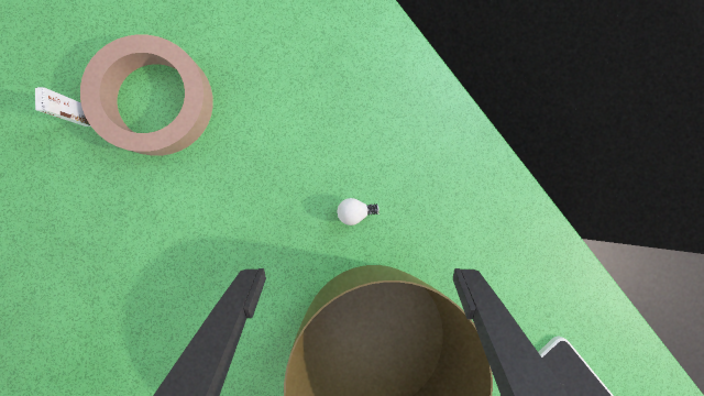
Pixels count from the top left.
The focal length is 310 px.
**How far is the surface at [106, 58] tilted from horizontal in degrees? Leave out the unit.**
1

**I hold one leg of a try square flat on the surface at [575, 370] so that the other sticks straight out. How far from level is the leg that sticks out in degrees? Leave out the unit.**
90

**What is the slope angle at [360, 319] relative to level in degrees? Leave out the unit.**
0

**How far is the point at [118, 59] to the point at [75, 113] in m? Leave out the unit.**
0.063

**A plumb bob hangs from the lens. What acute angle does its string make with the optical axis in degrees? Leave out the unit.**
4

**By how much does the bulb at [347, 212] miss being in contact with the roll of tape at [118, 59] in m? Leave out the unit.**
0.156

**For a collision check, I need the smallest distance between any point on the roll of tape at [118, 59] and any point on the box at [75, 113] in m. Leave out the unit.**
0.006

